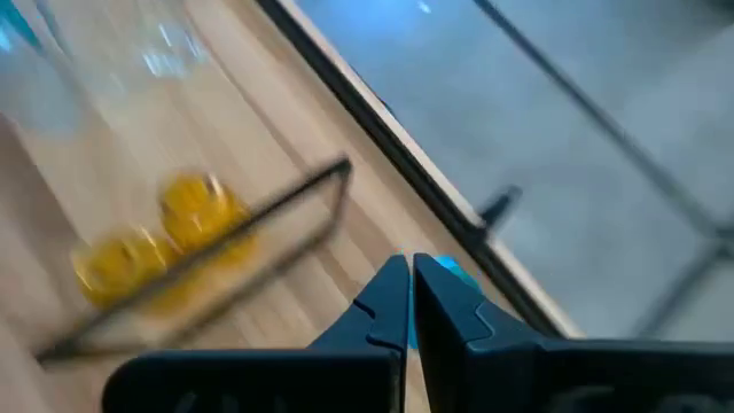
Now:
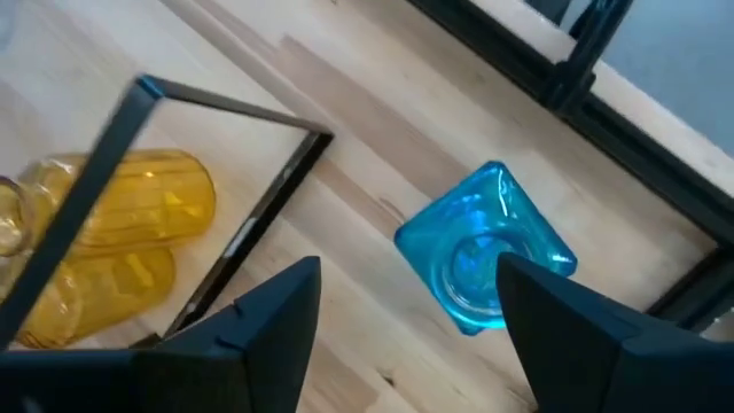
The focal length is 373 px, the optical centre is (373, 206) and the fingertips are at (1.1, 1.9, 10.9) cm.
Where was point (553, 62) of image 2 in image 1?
[476, 228]
